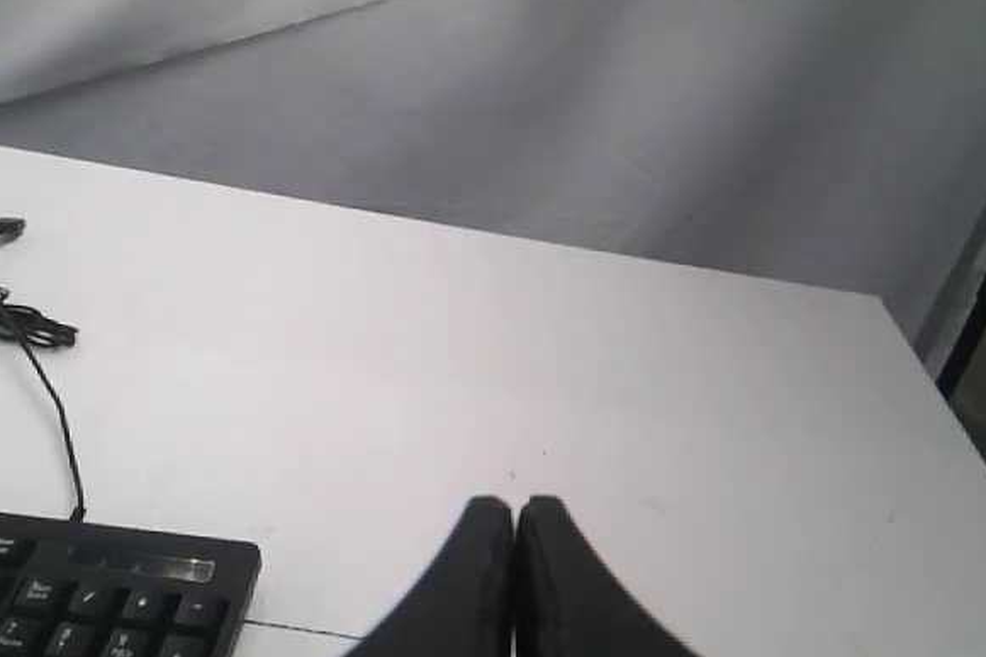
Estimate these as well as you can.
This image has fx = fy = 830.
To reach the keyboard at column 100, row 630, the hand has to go left.
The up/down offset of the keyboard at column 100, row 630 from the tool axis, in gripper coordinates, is 0.124 m down.
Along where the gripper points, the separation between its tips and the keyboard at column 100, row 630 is 0.154 m.
